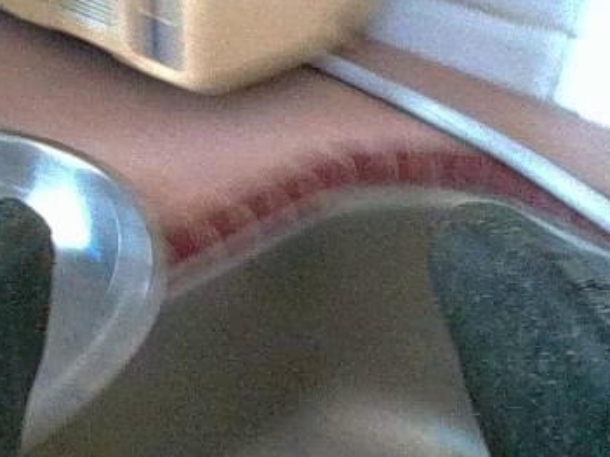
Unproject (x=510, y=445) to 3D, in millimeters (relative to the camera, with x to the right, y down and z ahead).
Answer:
(22, 24, 81)

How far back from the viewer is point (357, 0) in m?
0.381

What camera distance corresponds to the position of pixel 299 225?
0.298 metres

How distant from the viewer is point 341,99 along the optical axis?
36.4 centimetres

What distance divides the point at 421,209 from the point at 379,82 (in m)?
0.078

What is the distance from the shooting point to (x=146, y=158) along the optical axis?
30.3cm

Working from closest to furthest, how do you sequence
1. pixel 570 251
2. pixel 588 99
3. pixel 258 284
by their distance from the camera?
pixel 570 251 → pixel 258 284 → pixel 588 99

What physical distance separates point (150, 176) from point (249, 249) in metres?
0.055

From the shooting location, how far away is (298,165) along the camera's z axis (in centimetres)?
30.9

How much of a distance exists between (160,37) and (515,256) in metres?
0.257

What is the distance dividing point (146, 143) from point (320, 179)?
0.082m

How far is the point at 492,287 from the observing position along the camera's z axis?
0.086 metres

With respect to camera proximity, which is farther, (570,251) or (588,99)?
(588,99)

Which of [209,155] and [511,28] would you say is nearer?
[209,155]

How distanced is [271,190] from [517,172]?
10.9 centimetres

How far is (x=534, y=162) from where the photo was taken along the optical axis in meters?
0.312

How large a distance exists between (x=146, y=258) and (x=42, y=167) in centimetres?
6.9

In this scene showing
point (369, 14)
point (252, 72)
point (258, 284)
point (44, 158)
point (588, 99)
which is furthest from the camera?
point (369, 14)

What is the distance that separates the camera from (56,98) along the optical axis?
0.343 metres

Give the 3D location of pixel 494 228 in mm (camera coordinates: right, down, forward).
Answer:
(23, 0, 90)

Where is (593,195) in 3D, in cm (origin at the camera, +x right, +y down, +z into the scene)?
(11.5, -1.4, 29.6)

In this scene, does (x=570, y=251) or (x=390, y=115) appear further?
(x=390, y=115)

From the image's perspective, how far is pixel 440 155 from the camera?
1.077 feet
